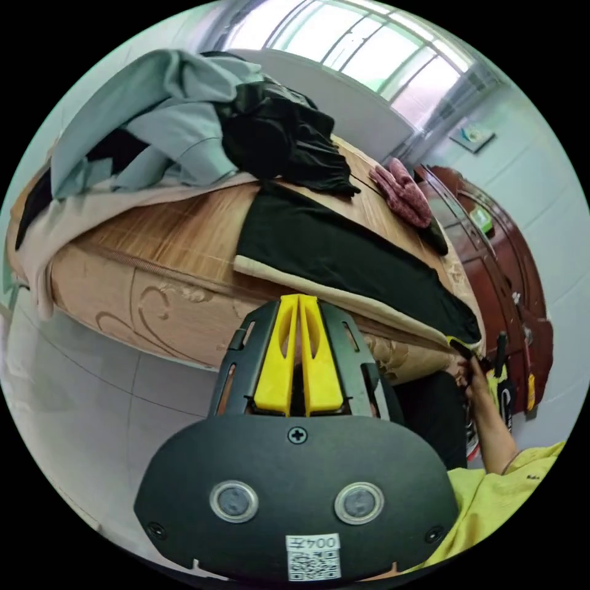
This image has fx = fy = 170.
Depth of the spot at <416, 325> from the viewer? 49.3 centimetres
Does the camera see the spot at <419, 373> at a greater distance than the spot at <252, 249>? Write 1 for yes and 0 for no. 1
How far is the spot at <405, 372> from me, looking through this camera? 53.0 centimetres
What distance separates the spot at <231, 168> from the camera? 32.9 centimetres
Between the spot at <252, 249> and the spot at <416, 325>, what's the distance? 54.6 centimetres
